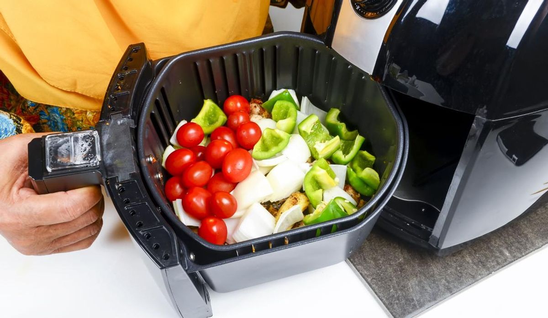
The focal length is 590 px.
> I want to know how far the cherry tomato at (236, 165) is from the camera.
52.2 cm
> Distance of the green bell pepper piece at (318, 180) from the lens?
52.5 cm
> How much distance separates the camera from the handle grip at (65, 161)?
43.0 cm
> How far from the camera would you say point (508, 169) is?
45.4 cm
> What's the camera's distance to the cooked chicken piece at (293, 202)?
52.0 cm
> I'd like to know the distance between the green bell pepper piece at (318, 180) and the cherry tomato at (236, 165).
7.4 cm
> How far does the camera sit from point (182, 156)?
53.4 cm
